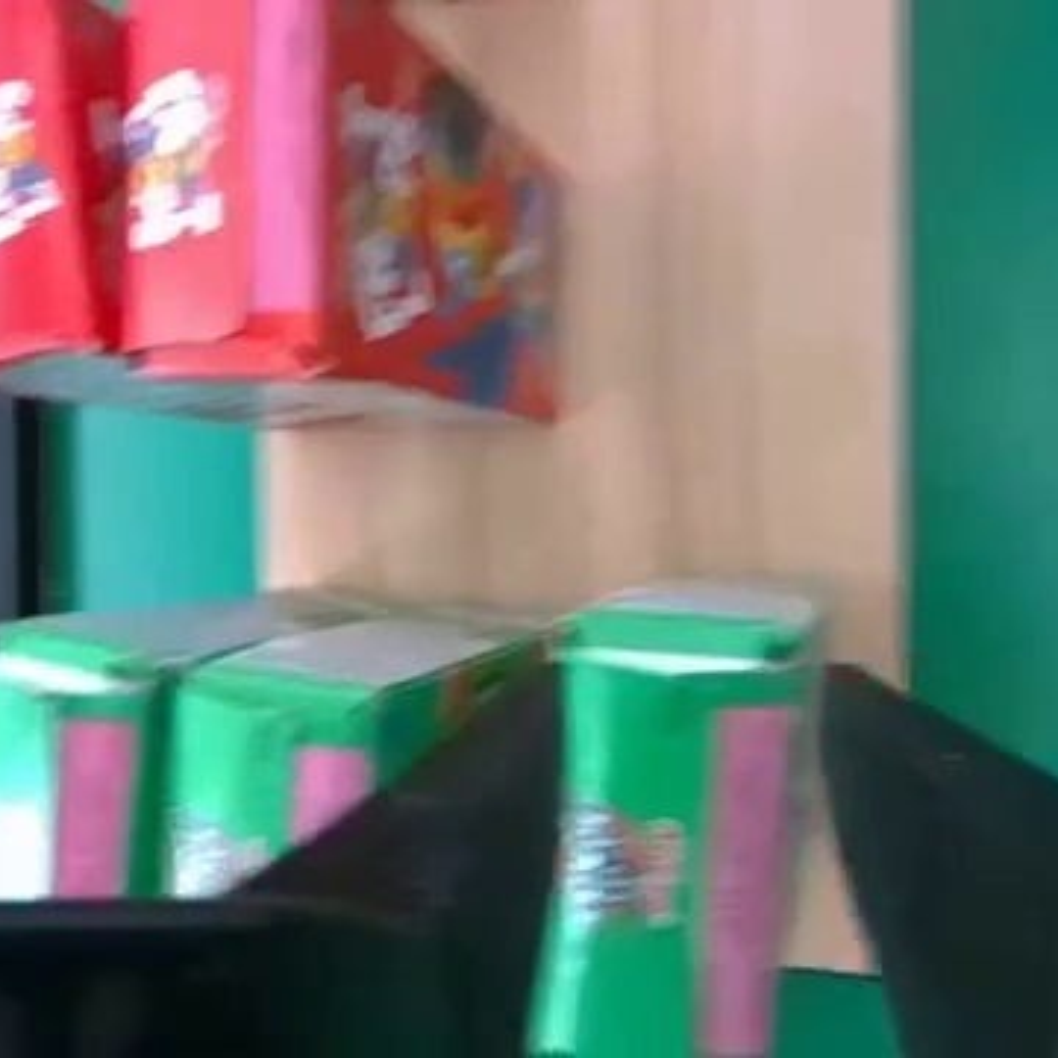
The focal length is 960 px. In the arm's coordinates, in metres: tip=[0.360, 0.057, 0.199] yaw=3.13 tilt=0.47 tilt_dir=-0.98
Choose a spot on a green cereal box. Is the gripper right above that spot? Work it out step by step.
Green cereal box: at (689, 656)
Going straight down, the gripper lands at: (738, 674)
Offset right in the picture ≈ -0.007 m
Offset up in the picture ≈ 0.003 m
Picture right, in the arm's axes = (cos(yaw), sin(yaw)) = (cos(3.13), sin(3.13)) = (-1.000, 0.012)
Picture up, in the arm's axes = (-sin(yaw), cos(yaw)) = (-0.012, -1.000)
Move = offset right × picture right + offset up × picture up = -0.007 × (-1.000, 0.012) + 0.003 × (-0.012, -1.000) = (0.007, -0.003) m
Target = tip + move = (0.360, 0.057) + (0.007, -0.003) = (0.367, 0.054) m
Length of the move = √(0.007² + (-0.003)²) = 0.008 m
Lined up (within 0.02 m)? 0.008 < 0.02, so yes
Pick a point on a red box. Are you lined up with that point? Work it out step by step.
Red box: at (342, 233)
Going straight down, the gripper lands at: (738, 674)
Offset right in the picture ≈ -0.069 m
Offset up in the picture ≈ 0.075 m
Picture right, in the arm's axes = (cos(yaw), sin(yaw)) = (cos(3.13), sin(3.13)) = (-1.000, 0.012)
Picture up, in the arm's axes = (-sin(yaw), cos(yaw)) = (-0.012, -1.000)
Move = offset right × picture right + offset up × picture up = -0.069 × (-1.000, 0.012) + 0.075 × (-0.012, -1.000) = (0.068, -0.076) m
Target = tip + move = (0.360, 0.057) + (0.068, -0.076) = (0.428, -0.019) m
Length of the move = √(0.068² + (-0.076)²) = 0.102 m
Lined up (within 0.02 m)? 0.102 ≥ 0.02, so no
